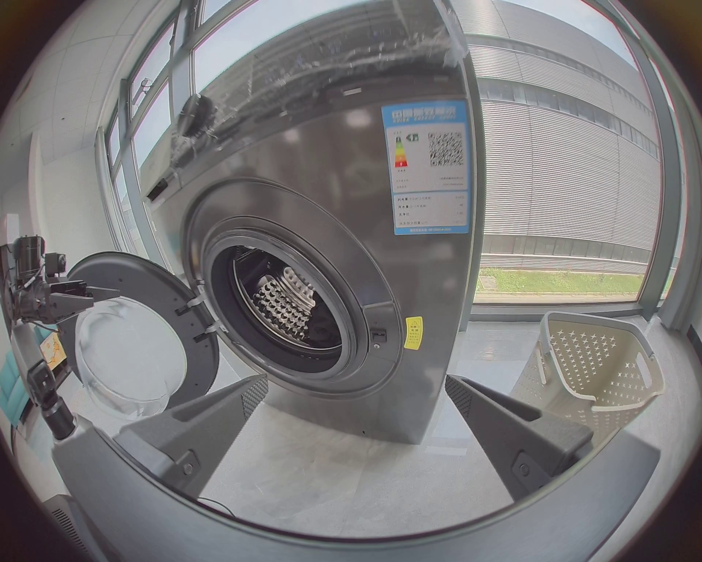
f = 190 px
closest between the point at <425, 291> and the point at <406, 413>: the point at <425, 291>
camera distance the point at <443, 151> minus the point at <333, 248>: -7.8 cm
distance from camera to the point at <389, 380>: 28.4 cm
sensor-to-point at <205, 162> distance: 17.9 cm
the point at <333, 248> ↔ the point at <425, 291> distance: 10.5 cm
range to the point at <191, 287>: 34.8 cm
